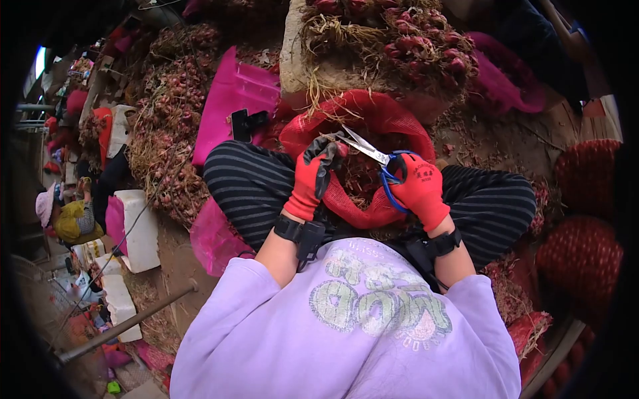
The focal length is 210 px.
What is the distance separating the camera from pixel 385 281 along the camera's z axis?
0.934ft

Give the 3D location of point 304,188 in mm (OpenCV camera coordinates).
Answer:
(-26, -18, 353)

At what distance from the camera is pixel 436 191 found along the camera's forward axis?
0.311 metres

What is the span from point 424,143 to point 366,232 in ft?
1.432

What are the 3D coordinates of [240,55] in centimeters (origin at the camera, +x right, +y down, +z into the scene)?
(-40.1, -73.4, 79.7)

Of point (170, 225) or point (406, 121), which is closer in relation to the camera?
point (406, 121)

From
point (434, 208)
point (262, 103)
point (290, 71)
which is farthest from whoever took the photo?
point (262, 103)

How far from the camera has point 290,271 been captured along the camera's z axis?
354mm

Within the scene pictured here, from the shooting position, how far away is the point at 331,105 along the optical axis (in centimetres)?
40.7

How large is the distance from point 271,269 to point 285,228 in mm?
80

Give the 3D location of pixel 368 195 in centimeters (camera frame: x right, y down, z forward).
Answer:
(14.4, -1.1, 58.8)

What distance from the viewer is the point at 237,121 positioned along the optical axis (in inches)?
30.30

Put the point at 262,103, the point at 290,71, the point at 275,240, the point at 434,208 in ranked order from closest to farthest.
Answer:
the point at 434,208 → the point at 275,240 → the point at 290,71 → the point at 262,103

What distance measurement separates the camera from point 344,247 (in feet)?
1.099

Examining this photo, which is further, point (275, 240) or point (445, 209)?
point (275, 240)

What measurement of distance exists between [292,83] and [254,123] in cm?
37.6

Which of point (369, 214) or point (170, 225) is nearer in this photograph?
point (369, 214)

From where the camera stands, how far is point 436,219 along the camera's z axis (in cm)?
30.0

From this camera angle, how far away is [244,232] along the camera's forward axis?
1.267ft

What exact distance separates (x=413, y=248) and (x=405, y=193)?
4.10 inches

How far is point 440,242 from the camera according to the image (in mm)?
296

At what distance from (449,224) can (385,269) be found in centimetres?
13.7

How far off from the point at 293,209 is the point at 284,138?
7.21 inches
